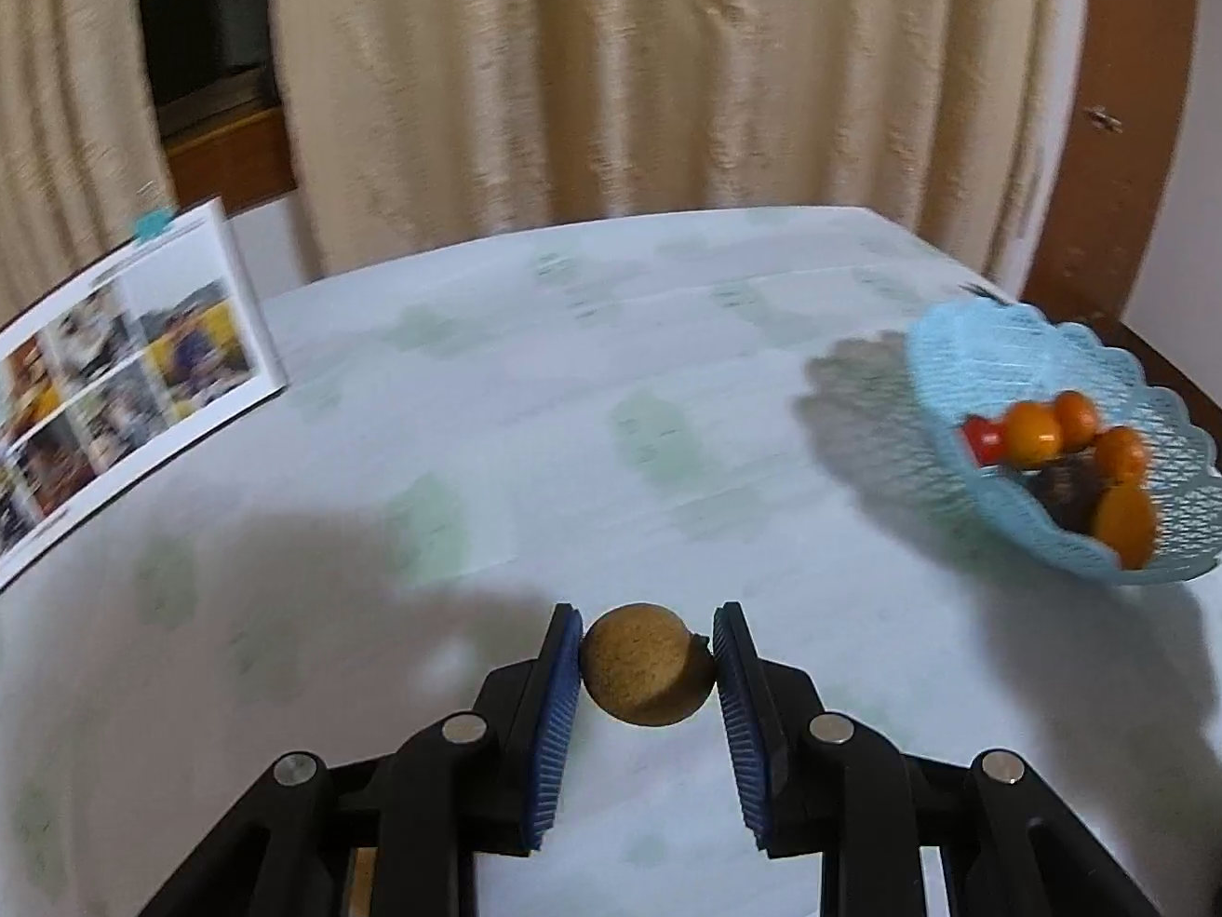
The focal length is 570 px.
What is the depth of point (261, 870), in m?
0.042
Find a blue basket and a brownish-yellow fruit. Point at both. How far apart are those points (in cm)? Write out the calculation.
Blue basket: pixel (976, 357), depth ~ 30.8 cm
Brownish-yellow fruit: pixel (645, 667), depth ~ 10.5 cm
Difference across the image ~ 23.1 cm
Depth difference = 30.8 - 10.5 = 20.3 cm
Distance = sqrt(difference across the image**2 + depth difference**2) = sqrt(23.1**2 + 20.3**2) = 30.8 cm
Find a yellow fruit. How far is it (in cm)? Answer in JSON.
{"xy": [1033, 437], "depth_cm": 25.0}
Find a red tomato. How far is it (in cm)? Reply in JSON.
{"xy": [987, 441], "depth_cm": 26.4}
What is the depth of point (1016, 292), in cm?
131.6
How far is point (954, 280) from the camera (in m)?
0.454
